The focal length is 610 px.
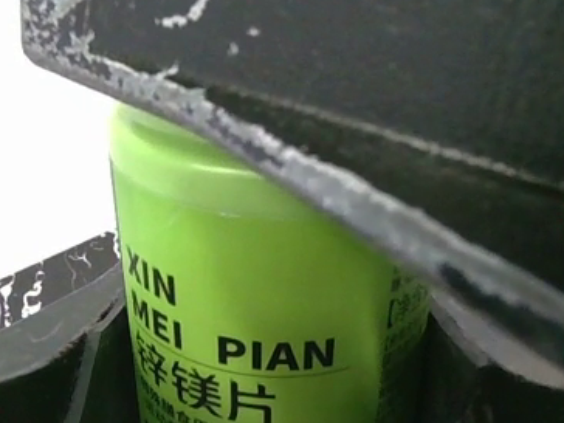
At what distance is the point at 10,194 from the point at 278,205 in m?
0.711

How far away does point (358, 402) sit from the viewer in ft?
0.311

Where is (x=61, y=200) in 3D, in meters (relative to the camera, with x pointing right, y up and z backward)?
(-0.273, 0.014, -0.749)

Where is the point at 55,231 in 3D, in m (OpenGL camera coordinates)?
(-0.289, -0.025, -0.773)

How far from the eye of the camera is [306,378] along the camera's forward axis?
9.0 cm

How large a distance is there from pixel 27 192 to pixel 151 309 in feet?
2.283

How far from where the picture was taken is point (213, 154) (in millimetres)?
78

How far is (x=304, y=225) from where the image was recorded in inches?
3.18

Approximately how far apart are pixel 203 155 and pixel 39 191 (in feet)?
2.327

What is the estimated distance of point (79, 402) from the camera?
94 millimetres

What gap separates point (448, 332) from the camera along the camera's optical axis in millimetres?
100

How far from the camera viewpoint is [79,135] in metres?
0.704

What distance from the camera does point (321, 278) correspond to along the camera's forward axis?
3.35 inches

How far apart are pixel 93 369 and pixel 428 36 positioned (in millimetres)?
76

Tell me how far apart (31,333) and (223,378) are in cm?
3.9

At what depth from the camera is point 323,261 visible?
0.084 metres

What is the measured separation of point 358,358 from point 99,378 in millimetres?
41

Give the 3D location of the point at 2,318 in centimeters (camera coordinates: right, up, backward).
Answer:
(-4.3, -1.6, -9.3)
